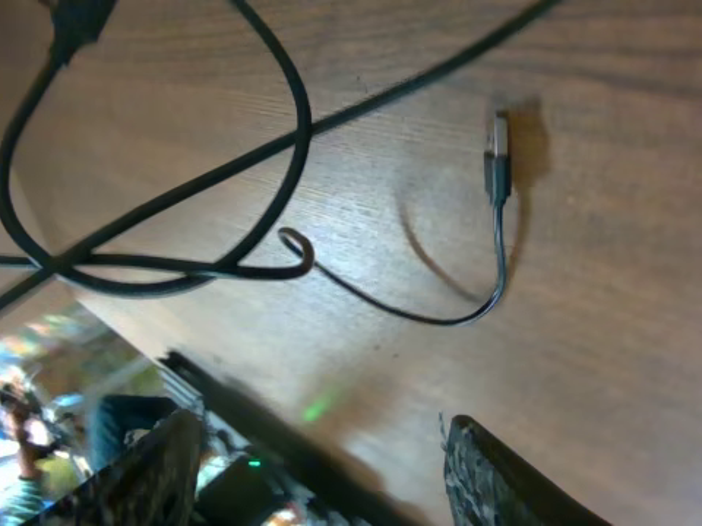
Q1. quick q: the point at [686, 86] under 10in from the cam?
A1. yes

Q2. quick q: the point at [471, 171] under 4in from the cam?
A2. no

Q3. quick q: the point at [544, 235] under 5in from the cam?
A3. no

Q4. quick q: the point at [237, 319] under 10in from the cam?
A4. no

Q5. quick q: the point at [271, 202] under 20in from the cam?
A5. yes

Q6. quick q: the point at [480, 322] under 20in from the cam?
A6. yes

